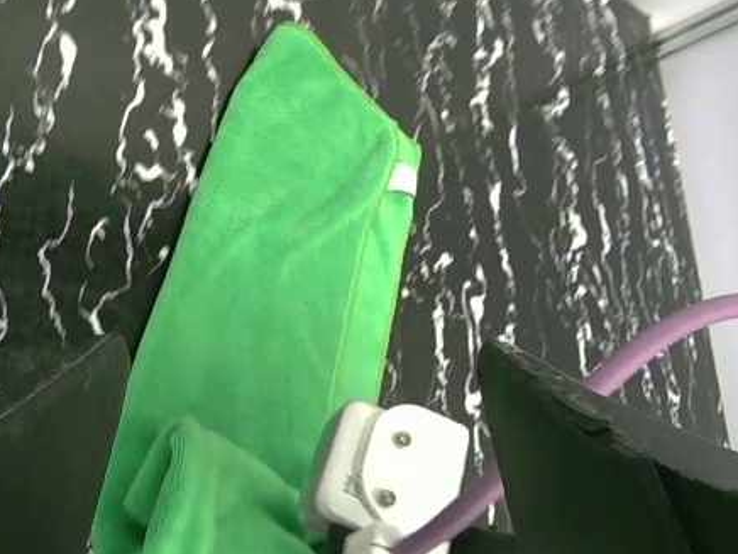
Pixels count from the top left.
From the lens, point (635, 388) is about 67.5 centimeters away.
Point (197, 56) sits 40.9 centimeters from the camera.
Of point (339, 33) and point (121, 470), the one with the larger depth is point (339, 33).
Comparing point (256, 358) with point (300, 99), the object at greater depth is point (300, 99).
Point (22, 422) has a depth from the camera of 8.9 centimeters.
